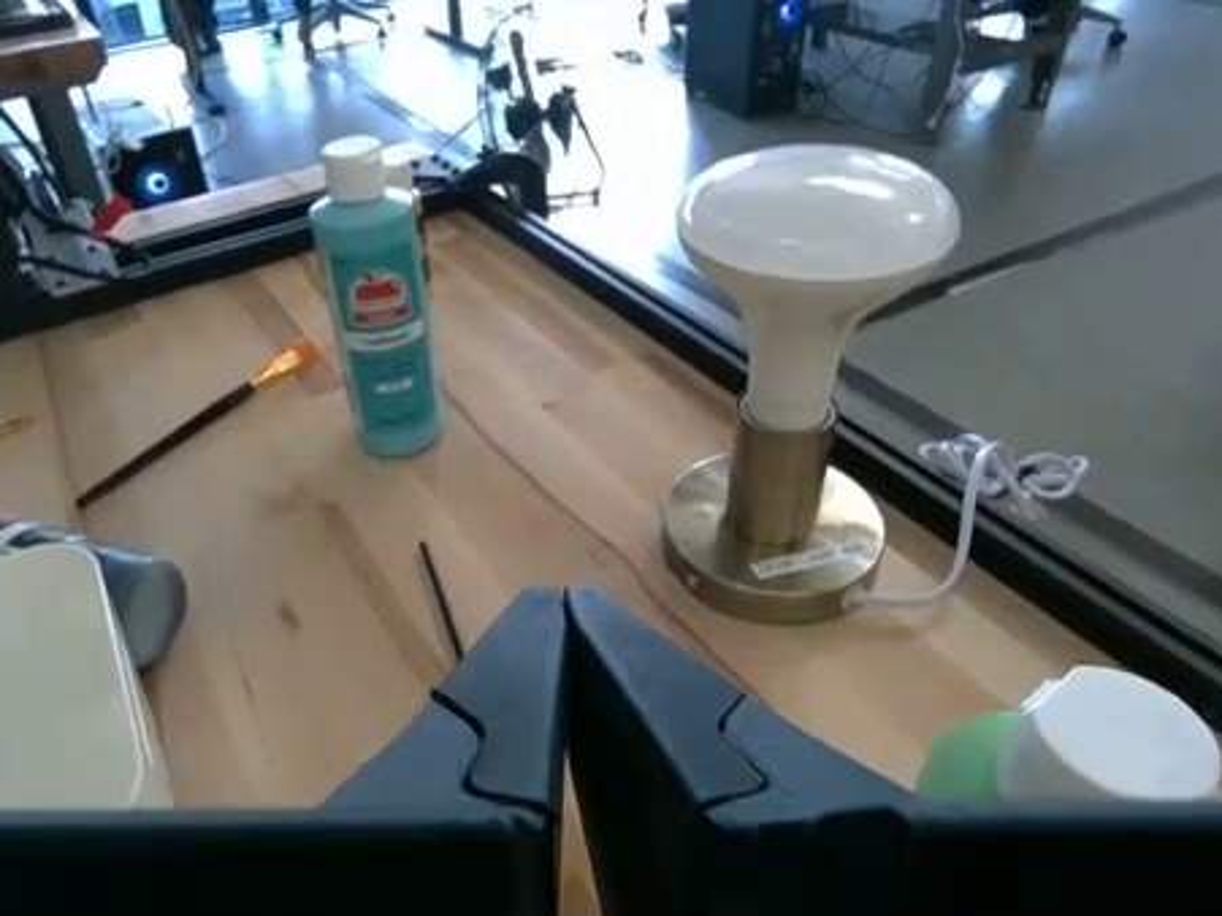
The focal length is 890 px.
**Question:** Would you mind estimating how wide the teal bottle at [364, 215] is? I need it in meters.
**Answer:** 0.046 m

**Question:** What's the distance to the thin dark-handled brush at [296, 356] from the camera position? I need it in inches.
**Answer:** 22.6 in

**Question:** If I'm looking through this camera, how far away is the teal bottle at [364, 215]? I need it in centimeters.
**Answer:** 40.6 cm

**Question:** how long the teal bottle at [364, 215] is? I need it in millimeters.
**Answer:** 163 mm

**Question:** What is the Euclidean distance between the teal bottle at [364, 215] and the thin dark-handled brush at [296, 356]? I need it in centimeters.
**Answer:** 18.6 cm

